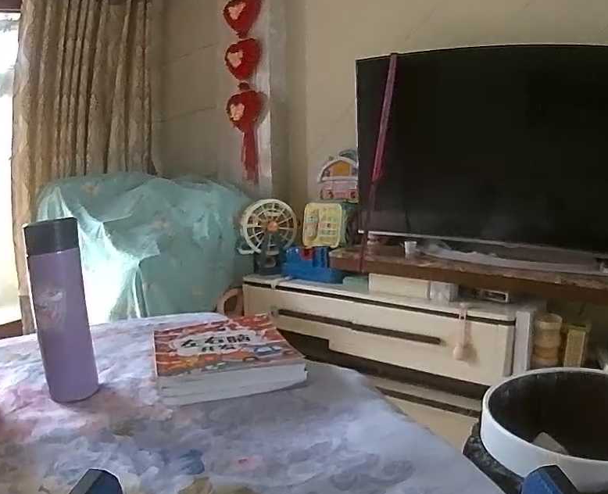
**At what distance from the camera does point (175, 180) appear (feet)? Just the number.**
7.8

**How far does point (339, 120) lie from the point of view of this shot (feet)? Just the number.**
6.8

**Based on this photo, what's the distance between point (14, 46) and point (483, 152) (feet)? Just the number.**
7.3

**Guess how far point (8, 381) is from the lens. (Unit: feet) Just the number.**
1.6

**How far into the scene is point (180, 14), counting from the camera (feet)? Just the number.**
8.5

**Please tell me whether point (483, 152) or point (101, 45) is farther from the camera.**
point (101, 45)

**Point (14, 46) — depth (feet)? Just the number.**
6.8

